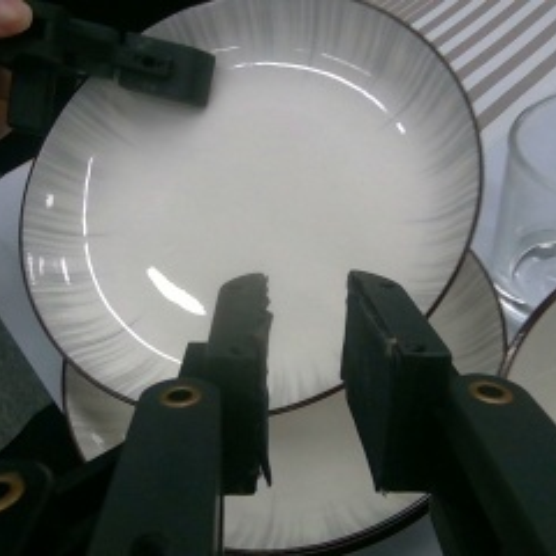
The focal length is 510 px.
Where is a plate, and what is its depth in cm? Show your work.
Location: (300, 181)
Opposite edges: (24, 205), (478, 205)
Span in pixels = 478 − 24 = 454 px
Actual span ≈ 18.7 cm
Distance from the camera = focal length × actual span ÷ span in pixels = 510 × 18.7 ÷ 454 = 21.0 cm
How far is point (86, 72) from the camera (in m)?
0.216
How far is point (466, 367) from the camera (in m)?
0.191
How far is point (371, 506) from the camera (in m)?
0.172
